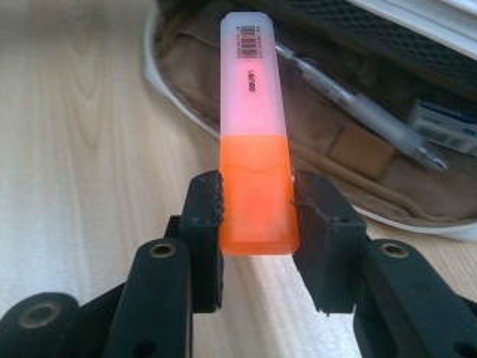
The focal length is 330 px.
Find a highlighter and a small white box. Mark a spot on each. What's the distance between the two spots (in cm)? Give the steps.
Highlighter: pixel (254, 112), depth ≈ 10.1 cm
Small white box: pixel (455, 127), depth ≈ 16.4 cm
Difference across the image ≈ 10.8 cm
Depth difference = 16.4 − 10.1 = 6.3 cm
Total distance = √(difference across the image² + depth difference²) = √(10.8² + 6.3²) = 12.5 cm
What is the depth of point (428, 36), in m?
0.113
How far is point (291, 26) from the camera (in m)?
0.214
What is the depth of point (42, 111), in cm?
19.5
